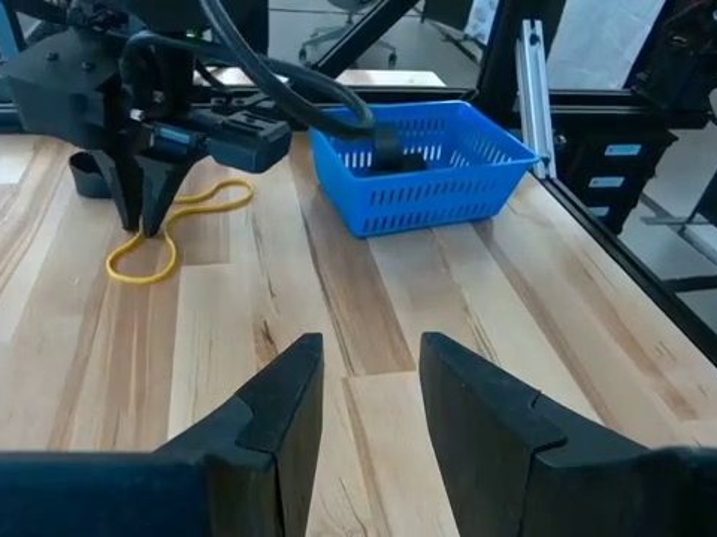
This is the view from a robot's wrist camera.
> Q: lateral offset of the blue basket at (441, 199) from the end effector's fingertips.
right 7 centimeters
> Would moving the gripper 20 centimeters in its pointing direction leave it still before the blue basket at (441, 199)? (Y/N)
Y
